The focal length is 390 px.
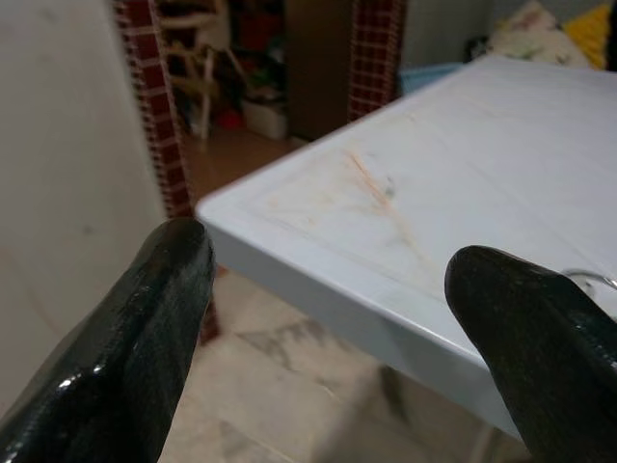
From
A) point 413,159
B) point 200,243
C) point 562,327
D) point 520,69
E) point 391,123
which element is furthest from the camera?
point 520,69

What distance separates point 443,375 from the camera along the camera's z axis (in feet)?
0.725

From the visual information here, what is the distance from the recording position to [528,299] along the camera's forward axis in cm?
7.3

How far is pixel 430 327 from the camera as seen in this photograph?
223 mm

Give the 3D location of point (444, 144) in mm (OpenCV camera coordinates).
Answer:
(151, -98, 450)

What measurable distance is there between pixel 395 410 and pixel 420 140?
706 mm

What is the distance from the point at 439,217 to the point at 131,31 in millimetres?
629

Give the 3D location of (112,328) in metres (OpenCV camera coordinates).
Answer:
(-0.031, 0.015, 0.060)

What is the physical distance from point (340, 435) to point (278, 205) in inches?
28.83

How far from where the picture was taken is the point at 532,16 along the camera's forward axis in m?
1.237

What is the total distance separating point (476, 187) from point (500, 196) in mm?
23

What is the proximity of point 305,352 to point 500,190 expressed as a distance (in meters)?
0.823

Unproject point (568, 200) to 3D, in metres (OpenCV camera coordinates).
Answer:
(0.226, -0.026, 0.347)

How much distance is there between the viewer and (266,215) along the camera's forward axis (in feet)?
1.053

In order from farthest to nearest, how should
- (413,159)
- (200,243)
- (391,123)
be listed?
1. (391,123)
2. (413,159)
3. (200,243)

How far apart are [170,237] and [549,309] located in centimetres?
7.6

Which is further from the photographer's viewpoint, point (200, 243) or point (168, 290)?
point (200, 243)

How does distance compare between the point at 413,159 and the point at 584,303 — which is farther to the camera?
the point at 413,159

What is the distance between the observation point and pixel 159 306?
67 millimetres

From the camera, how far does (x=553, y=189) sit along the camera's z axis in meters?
0.362

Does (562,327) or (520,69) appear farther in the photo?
(520,69)

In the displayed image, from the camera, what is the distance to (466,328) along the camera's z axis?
0.098 meters

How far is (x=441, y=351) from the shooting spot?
8.51 inches
